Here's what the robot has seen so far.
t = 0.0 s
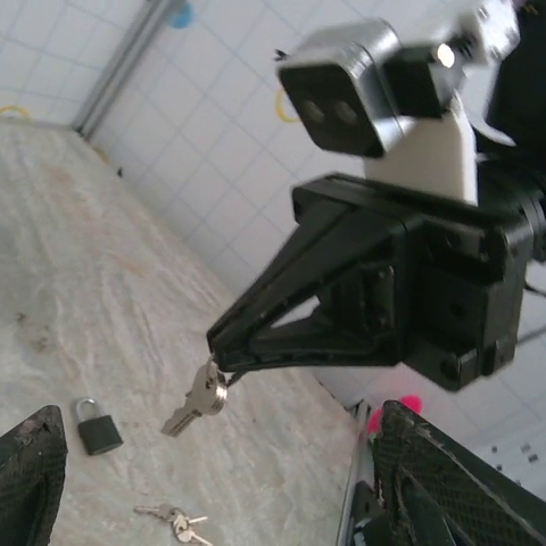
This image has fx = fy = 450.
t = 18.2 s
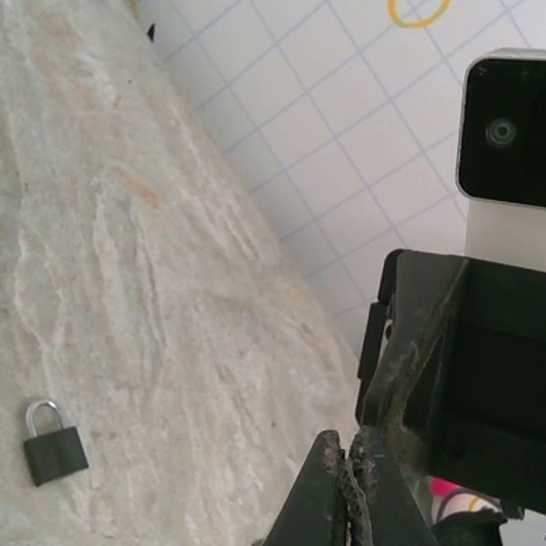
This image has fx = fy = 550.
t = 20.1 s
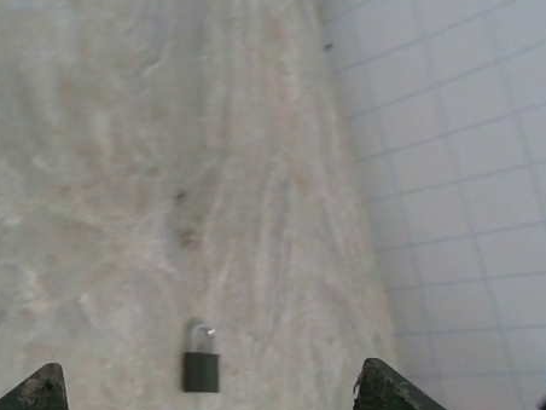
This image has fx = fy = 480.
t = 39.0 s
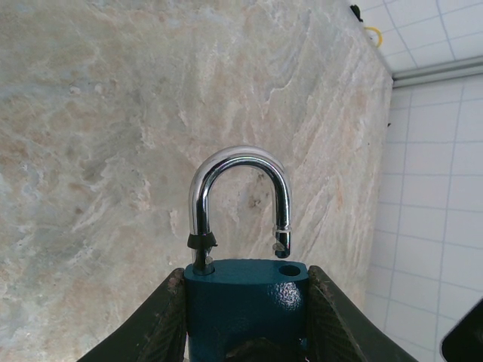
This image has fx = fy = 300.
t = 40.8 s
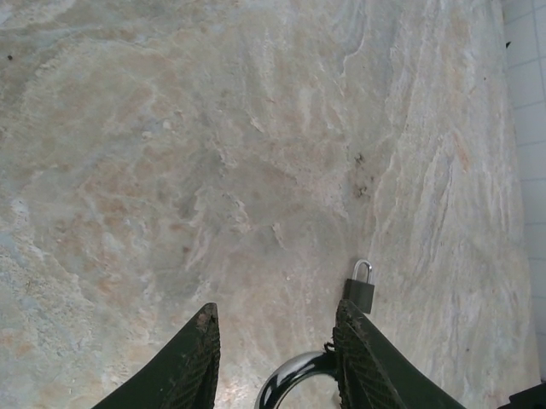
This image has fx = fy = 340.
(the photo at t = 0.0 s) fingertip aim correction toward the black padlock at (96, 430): Left 102 mm, down 216 mm.
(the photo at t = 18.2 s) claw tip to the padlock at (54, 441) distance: 303 mm.
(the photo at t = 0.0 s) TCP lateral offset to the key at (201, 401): Left 6 mm.
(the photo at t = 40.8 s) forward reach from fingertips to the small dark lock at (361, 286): 175 mm.
